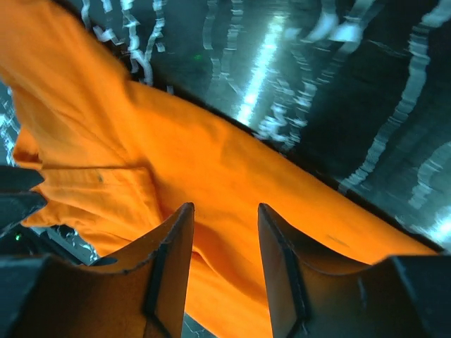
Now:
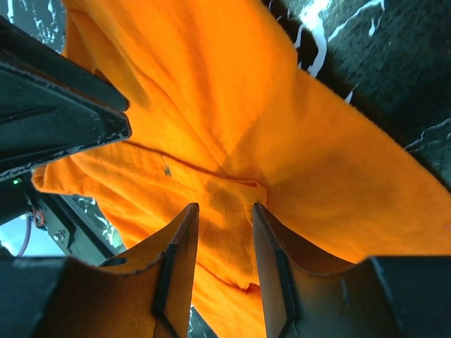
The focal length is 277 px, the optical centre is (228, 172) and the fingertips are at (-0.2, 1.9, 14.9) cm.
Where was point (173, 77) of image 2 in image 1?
[78, 109]
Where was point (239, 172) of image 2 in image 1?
[135, 162]
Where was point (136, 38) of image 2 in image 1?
[49, 91]
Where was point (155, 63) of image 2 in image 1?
[65, 103]
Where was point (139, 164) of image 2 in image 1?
[83, 180]
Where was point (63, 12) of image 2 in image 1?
[10, 96]
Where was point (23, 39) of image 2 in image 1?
out of view
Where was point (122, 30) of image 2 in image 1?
[40, 89]
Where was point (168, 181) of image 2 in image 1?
[101, 185]
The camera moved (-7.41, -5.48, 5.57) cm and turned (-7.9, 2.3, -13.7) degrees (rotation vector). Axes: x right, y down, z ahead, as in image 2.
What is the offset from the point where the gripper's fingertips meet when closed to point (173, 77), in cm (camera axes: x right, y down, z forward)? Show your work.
Same point in image 1: (78, 109)
Lens distortion: small
Without the rotation = (78, 109) rotated by (7.9, -2.3, 13.7) degrees = (81, 27)
Parallax in x = 81 − 173 = -92 px
Pixels from centre = 81 − 228 = -147 px
Depth = (focal length × move right − pixels from centre × move ahead) / parallax = (277 × (-7.41) − (-147) × 5.57) / (-92) = (-2052.57 − (-818.79)) / (-92) = -1233.78 / (-92) = 13.4 cm
Right of the camera = (x − centre x) × depth / focal length = (173 − 228) × 13.4 / 277 = -2.7 cm
Down from the camera = (y − centre y) × depth / focal length = (77 − 172) × 13.4 / 277 = -4.6 cm
From the fingertips = (right, down, depth) − fingertips = (-2.7, -4.6, 13.4) − (-0.2, 1.9, 14.9) = (-2.5, -6.5, -1.5) cm
Between the fingers? no
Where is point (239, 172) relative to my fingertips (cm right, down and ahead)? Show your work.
Same point in image 1: (135, 162)
Lens distortion: small
Without the rotation = (135, 162) rotated by (7.9, -2.3, 13.7) degrees = (130, 99)
Parallax in x = 130 − 239 = -109 px
Pixels from centre = 130 − 228 = -98 px
Depth = (focal length × move right − pixels from centre × move ahead) / parallax = (277 × (-7.41) − (-98) × 5.57) / (-109) = (-2052.57 − (-545.86)) / (-109) = -1506.71 / (-109) = 13.8 cm
Right of the camera = (x − centre x) × depth / focal length = (239 − 228) × 13.8 / 277 = 0.5 cm
Down from the camera = (y − centre y) × depth / focal length = (172 − 172) × 13.8 / 277 = 0.0 cm
From the fingertips = (right, down, depth) − fingertips = (0.5, 0.0, 13.8) − (-0.2, 1.9, 14.9) = (0.7, -1.9, -1.1) cm
Between the fingers? no
